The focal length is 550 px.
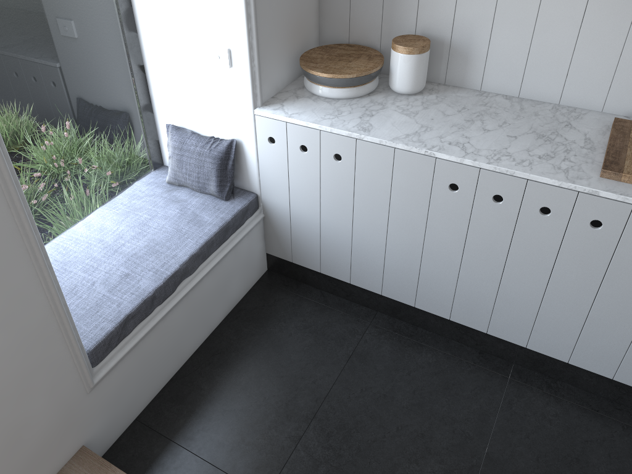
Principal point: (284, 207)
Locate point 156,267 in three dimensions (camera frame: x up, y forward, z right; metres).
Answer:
(-0.23, 2.10, -0.49)

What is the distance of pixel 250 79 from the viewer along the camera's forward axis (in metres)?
2.17

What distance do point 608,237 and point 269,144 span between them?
128 centimetres

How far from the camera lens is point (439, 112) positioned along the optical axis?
215 centimetres

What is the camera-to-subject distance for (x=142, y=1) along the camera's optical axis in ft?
7.37

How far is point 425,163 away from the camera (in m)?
1.95

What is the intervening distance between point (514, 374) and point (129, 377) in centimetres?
151

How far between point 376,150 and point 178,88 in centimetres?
95

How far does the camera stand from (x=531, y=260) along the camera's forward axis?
6.35 ft

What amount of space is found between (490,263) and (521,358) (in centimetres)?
48

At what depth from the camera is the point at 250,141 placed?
2.35 metres

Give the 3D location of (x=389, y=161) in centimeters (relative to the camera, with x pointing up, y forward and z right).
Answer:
(17, 202, 39)

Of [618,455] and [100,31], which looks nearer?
[618,455]

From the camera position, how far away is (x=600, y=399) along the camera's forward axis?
6.86 feet

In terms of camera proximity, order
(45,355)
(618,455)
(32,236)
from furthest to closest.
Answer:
(618,455) > (45,355) > (32,236)

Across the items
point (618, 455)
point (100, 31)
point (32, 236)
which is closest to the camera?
point (32, 236)

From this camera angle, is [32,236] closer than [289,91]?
Yes

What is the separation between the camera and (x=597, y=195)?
1696 millimetres

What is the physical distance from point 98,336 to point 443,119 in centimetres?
148

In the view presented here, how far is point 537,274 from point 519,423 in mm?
570

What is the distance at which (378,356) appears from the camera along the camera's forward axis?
230 centimetres

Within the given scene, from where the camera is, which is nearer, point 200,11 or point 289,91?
point 200,11

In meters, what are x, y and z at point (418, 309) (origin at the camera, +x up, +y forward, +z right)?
(-0.44, 2.36, 0.58)
